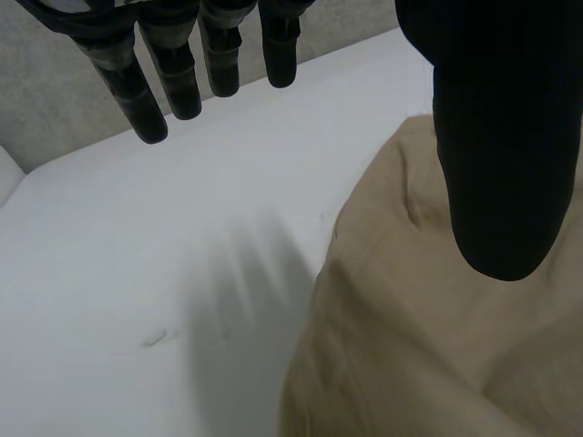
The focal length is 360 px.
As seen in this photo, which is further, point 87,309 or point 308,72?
point 308,72

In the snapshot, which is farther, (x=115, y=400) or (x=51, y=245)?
(x=51, y=245)

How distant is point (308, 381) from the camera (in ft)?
0.61

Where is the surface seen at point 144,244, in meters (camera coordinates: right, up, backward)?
(-0.145, -0.023, -0.350)

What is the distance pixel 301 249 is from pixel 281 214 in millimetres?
58

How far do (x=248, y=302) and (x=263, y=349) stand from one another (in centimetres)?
4.1

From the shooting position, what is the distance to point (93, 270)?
0.34 metres

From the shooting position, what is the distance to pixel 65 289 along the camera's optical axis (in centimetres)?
33.0

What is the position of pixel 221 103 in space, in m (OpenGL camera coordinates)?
(-0.133, 0.223, -0.671)

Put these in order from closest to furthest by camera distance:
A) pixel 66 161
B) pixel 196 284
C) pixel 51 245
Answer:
pixel 196 284
pixel 51 245
pixel 66 161

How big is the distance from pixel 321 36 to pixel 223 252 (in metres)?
0.60

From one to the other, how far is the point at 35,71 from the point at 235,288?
61.0 cm

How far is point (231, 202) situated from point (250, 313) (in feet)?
0.51

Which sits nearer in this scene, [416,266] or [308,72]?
[416,266]

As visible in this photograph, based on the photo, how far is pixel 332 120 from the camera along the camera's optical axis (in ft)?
1.53

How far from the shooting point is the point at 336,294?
0.22 meters

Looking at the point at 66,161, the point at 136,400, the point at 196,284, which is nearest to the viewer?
the point at 136,400

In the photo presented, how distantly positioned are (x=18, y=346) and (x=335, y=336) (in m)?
0.26

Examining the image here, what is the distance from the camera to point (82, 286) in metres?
0.32

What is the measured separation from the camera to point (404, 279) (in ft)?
0.73

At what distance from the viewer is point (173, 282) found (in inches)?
11.35

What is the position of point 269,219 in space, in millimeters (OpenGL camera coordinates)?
(-21, 1, -324)

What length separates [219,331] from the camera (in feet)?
0.77
